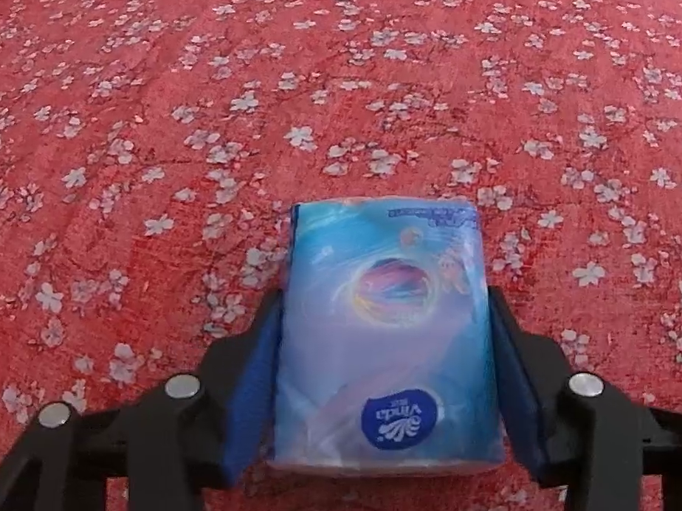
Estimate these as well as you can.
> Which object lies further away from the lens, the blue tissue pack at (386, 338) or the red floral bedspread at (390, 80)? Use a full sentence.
Of the blue tissue pack at (386, 338) and the red floral bedspread at (390, 80), the one farther from the camera is the red floral bedspread.
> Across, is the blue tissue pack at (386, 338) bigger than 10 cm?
No
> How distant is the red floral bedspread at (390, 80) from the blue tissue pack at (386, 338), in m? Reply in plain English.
Straight-line distance, the blue tissue pack at (386, 338) to the red floral bedspread at (390, 80): 0.127 m.
